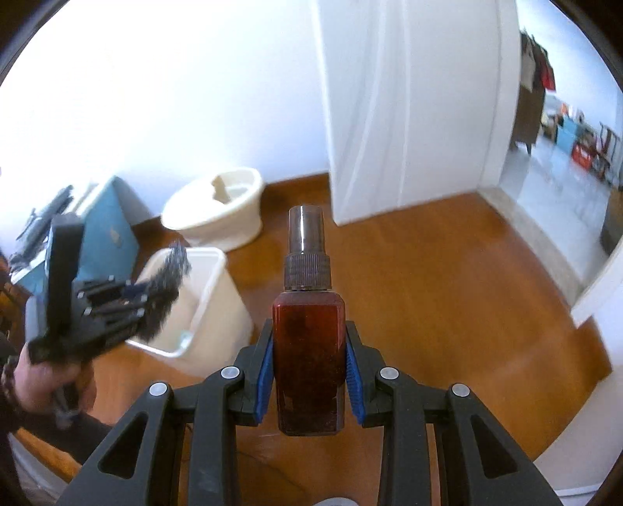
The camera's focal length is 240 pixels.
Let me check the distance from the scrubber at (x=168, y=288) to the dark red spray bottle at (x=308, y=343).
Looks like 21.5 cm.
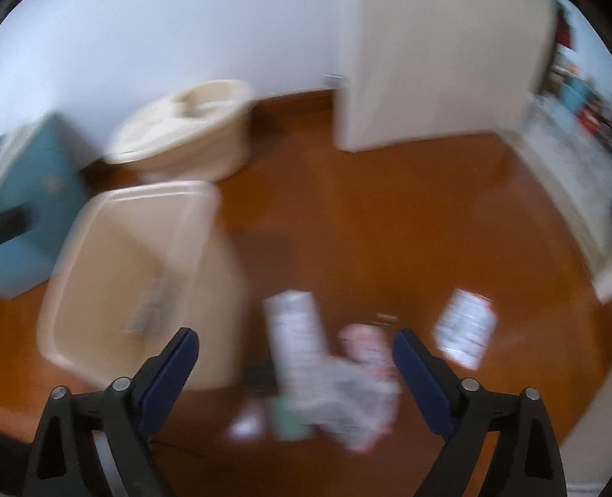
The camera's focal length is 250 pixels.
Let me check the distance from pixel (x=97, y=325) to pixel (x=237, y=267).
Looks like 27.8 cm.
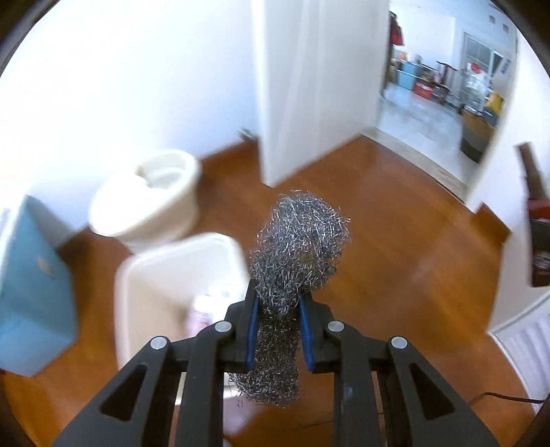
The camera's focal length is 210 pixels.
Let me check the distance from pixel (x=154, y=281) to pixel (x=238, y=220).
Looks like 38.3 cm.
